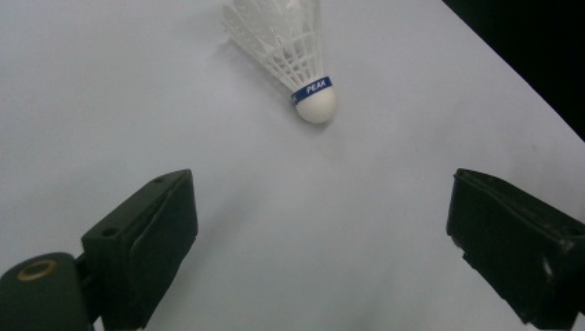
From this vantage point, how far off is point (454,262) in inches? Format: JSON -> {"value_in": 7}
Given 10 inches, is point (204,240) nearer the camera than that? Format: JSON -> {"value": true}
What is the Euclidean distance between point (146,261) and point (235,66) in inches? Format: JSON -> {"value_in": 6}
Measure point (473,53) to point (454,262), straight line. Report lengths in inches. Format: JSON -> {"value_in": 9}
